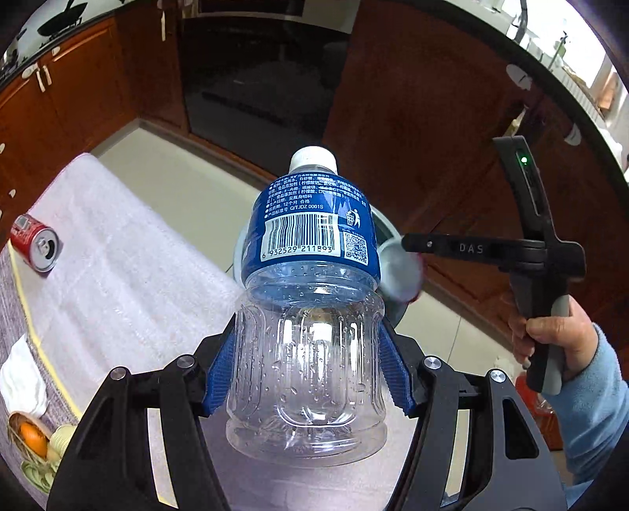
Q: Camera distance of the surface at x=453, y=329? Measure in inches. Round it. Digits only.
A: 29
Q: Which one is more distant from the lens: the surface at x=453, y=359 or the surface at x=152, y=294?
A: surface at x=453, y=359
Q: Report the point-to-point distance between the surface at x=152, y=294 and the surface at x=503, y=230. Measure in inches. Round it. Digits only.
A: 27
